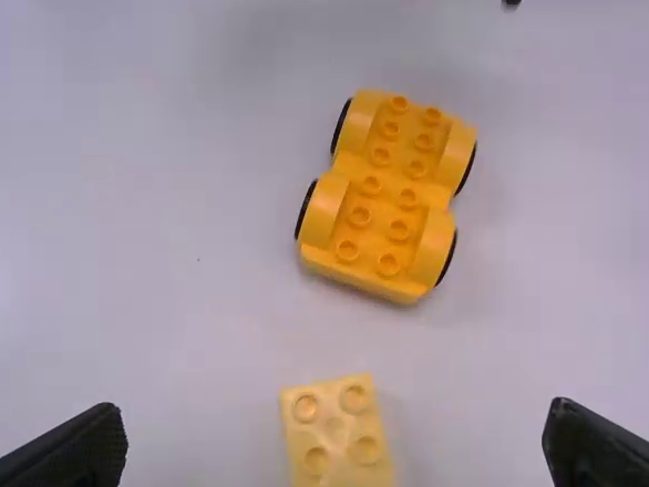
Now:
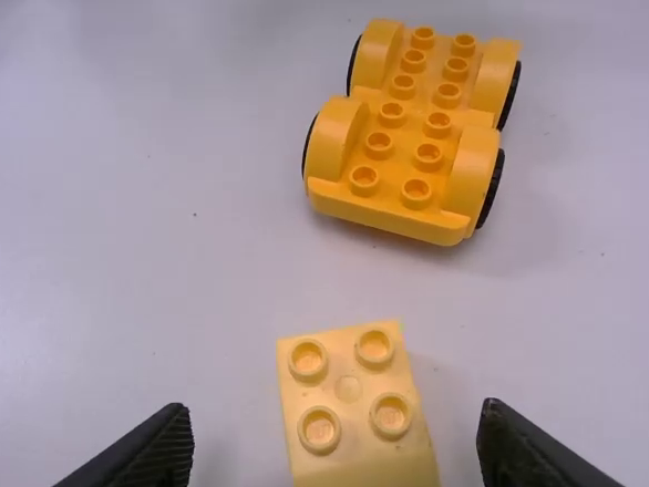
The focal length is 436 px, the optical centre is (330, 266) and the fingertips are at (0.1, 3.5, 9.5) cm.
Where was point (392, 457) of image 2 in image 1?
[367, 480]
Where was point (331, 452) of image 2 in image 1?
[324, 476]
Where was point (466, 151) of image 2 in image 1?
[430, 237]
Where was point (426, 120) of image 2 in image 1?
[399, 194]
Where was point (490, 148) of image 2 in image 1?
[447, 232]
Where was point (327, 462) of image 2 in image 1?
[321, 484]
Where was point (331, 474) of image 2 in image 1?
out of view
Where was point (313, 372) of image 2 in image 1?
[310, 417]
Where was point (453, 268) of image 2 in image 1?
[411, 317]
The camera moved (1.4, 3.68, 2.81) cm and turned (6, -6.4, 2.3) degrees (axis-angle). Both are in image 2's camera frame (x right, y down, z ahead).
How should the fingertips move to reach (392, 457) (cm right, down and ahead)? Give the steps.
Match in image 1: (367, 480)
Lens distortion: small
With the camera's turn undone = (367, 480) rotated by (-6, 6.4, -2.3) degrees = (431, 542)
Shift in y = 542 - 457 = 85 px
Pixels from centre = 542 - 266 = 276 px
Depth = (focal length * move down - pixels from centre * move ahead) / shift = (436 * 3.68 - 276 * 2.81) / 85 = (1604.48 - 775.56) / 85 = 828.92 / 85 = 9.8 cm
Right of the camera = (x - centre x) * depth / focal length = (392 - 330) * 9.8 / 436 = 1.4 cm
Down from the camera = (y - centre y) * depth / focal length = (457 - 266) * 9.8 / 436 = 4.3 cm
Offset = (right, down, depth) - fingertips = (1.4, 4.3, 9.8) - (0.1, 3.5, 9.5) = (1.3, 0.8, 0.3) cm
Between the fingers? yes
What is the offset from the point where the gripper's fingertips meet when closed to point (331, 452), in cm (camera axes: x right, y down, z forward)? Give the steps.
Match in image 1: (324, 476)
Lens distortion: small
With the camera's turn undone = (324, 476) rotated by (-6, 6.4, -2.3) degrees = (384, 536)
Shift in y = 536 - 452 = 84 px
Pixels from centre = 536 - 266 = 270 px
Depth = (focal length * move down - pixels from centre * move ahead) / shift = (436 * 3.68 - 270 * 2.81) / 84 = (1604.48 - 758.7) / 84 = 845.78 / 84 = 10.1 cm
Right of the camera = (x - centre x) * depth / focal length = (331 - 330) * 10.1 / 436 = 0.0 cm
Down from the camera = (y - centre y) * depth / focal length = (452 - 266) * 10.1 / 436 = 4.3 cm
Offset = (right, down, depth) - fingertips = (0.0, 4.3, 10.1) - (0.1, 3.5, 9.5) = (-0.1, 0.8, 0.6) cm
Between the fingers? yes
